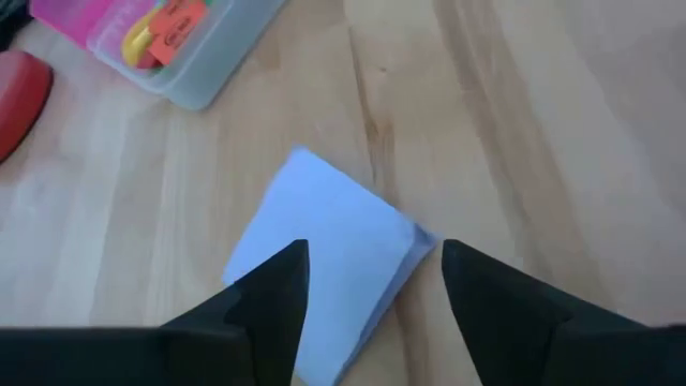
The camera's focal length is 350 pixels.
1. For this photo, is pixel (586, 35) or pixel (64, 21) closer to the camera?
Pixel (586, 35).
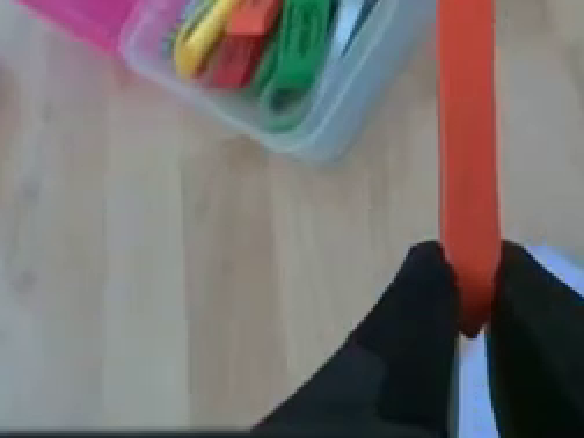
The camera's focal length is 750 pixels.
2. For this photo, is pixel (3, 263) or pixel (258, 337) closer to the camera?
Pixel (258, 337).
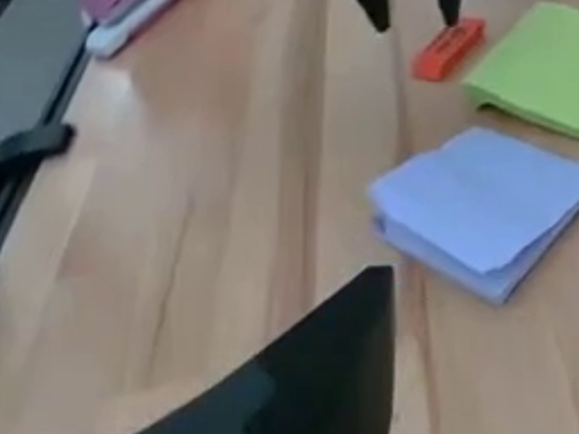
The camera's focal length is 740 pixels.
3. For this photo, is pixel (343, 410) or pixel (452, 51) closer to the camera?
Pixel (343, 410).
